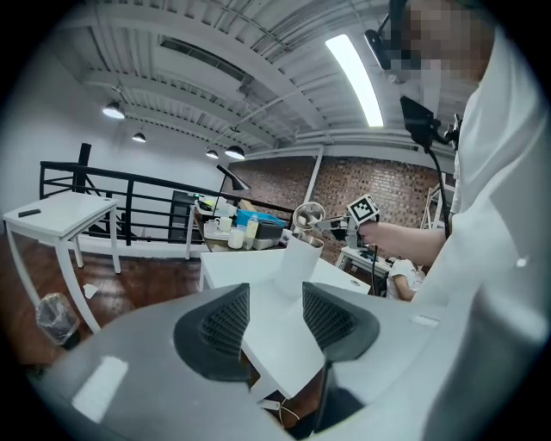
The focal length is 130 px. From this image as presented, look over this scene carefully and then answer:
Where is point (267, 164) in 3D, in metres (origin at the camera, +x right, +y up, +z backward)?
(-0.288, 1.908, -4.321)

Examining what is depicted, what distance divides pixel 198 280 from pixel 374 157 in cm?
338.6

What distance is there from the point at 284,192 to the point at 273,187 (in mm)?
555

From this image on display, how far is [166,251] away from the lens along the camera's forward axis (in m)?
1.436

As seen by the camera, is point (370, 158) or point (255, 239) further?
point (370, 158)

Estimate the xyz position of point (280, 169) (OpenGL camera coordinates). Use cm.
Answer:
(14.2, 154.1, -381.7)

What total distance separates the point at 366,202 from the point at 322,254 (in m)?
2.466

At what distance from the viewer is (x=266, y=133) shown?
368.2cm

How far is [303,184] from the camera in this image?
311.9 centimetres

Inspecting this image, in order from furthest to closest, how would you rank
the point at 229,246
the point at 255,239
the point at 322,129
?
1. the point at 322,129
2. the point at 255,239
3. the point at 229,246

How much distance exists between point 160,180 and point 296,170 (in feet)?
9.804

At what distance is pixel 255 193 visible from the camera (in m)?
4.635

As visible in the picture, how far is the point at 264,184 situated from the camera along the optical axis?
4291 millimetres

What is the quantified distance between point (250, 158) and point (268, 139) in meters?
1.649

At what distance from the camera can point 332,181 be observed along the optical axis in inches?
99.96

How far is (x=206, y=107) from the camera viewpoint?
7.849ft

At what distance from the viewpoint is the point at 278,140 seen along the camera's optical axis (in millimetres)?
4009

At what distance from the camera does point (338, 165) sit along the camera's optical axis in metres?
2.458

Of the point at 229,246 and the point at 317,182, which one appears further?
the point at 317,182

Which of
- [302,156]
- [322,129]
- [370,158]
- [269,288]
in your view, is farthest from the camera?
[302,156]

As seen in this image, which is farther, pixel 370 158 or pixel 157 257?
pixel 370 158

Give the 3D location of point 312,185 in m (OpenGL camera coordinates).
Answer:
(0.815, 0.760, -2.792)

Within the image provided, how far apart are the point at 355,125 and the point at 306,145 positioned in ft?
4.108
